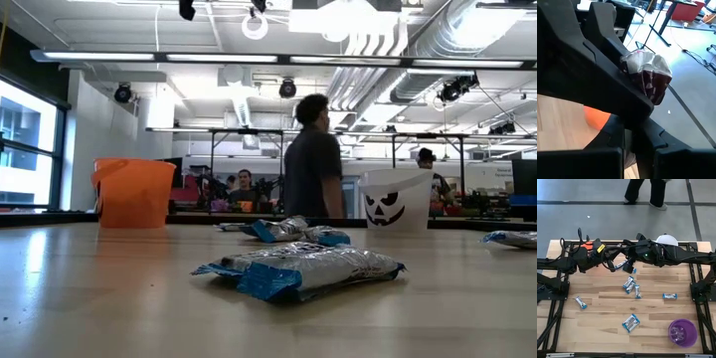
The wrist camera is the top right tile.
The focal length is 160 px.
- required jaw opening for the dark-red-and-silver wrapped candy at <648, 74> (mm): 29
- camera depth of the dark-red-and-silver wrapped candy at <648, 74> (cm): 8.6
